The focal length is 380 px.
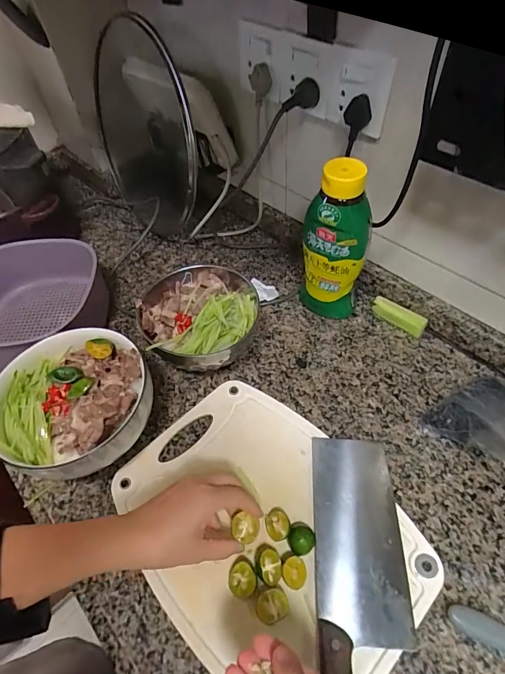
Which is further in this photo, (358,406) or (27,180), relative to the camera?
(27,180)

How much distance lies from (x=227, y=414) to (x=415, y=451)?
9.84 inches

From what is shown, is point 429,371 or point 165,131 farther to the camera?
point 165,131

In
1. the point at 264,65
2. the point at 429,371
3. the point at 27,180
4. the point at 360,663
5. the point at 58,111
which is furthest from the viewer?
the point at 58,111

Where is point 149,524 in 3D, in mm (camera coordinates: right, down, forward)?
(-91, 166, 340)

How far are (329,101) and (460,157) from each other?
0.205 meters

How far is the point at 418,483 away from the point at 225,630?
0.271m

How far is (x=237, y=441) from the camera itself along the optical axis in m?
0.502

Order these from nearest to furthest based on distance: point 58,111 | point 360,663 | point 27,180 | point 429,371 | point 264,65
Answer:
point 360,663, point 264,65, point 429,371, point 27,180, point 58,111

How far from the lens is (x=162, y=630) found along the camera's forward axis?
39.2 centimetres

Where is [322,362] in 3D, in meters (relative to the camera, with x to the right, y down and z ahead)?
(0.106, 0.038, 0.579)

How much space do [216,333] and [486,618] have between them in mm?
428

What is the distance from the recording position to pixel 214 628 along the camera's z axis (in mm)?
388

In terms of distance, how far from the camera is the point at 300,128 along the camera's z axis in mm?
563

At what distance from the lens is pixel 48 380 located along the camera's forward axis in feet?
1.564

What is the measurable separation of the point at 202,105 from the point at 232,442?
1.897 ft

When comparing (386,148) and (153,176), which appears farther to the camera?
(153,176)

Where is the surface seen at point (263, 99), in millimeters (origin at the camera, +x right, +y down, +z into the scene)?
(16, -348, 561)

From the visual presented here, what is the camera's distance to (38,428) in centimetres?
45.9

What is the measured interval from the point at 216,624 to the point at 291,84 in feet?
2.182

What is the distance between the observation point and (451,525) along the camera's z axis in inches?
17.18

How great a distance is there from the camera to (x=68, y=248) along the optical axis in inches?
26.00

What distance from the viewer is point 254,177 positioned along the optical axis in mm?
691
